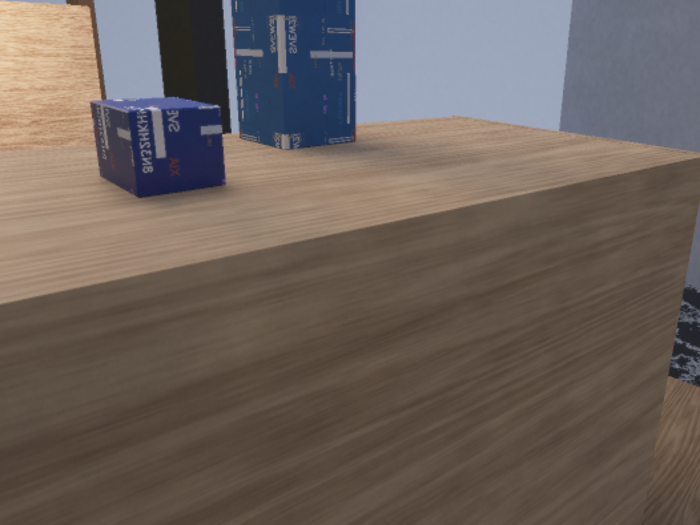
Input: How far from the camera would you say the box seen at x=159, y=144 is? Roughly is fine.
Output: I'd say 30 cm.
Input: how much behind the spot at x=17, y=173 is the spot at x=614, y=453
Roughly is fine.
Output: Approximately 11 cm.
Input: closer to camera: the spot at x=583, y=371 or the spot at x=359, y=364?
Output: Going with the spot at x=359, y=364.
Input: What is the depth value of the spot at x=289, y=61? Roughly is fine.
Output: 41 cm or so.
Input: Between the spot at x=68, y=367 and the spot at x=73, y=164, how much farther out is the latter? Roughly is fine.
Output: by 18 cm
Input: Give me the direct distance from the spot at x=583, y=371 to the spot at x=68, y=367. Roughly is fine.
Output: About 33 cm apart.
